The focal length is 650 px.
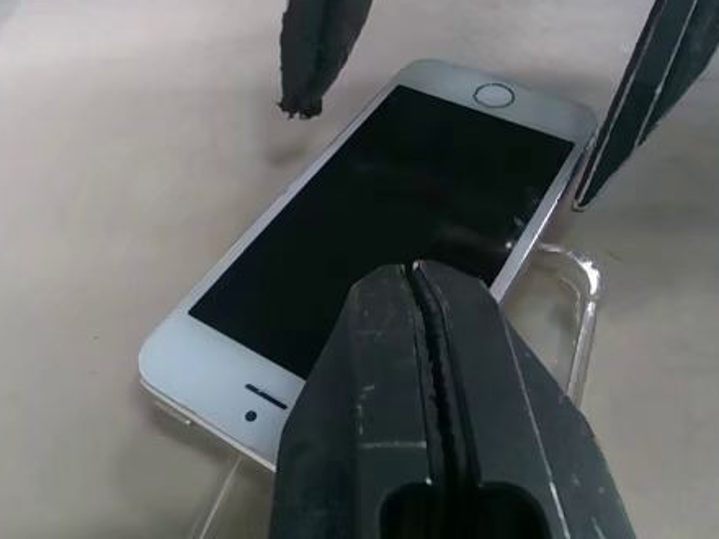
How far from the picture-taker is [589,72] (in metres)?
0.193

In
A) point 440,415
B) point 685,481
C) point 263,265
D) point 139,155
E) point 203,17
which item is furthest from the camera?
point 203,17

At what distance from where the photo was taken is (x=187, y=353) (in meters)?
0.126

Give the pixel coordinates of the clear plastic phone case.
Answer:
(585, 327)

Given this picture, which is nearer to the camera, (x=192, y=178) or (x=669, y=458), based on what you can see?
(x=669, y=458)

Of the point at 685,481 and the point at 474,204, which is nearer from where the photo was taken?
the point at 685,481

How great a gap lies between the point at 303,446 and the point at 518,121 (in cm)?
12.2

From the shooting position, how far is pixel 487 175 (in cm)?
15.2

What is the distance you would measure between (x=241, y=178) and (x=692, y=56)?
0.109m

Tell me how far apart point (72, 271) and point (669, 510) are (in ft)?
0.429

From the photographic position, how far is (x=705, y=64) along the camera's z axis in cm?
13.0

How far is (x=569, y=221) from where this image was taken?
0.154 m

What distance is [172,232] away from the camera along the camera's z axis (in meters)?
0.157

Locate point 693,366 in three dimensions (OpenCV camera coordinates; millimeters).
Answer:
(65, 19, 126)

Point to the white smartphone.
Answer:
(389, 211)

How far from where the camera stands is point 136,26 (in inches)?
8.78

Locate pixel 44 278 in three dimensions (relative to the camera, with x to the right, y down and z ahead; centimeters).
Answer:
(-7.3, 0.2, 14.7)

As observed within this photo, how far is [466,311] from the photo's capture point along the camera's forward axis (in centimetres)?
7.5

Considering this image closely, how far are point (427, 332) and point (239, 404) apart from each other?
58mm
